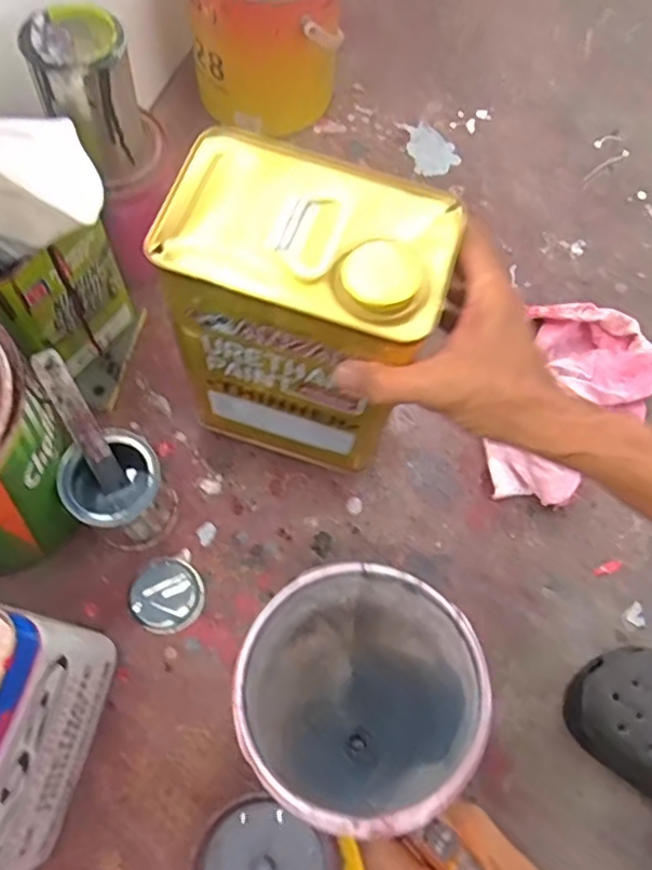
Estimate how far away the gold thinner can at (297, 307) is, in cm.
45.6
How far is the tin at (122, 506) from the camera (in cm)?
53.8
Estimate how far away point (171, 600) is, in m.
0.552
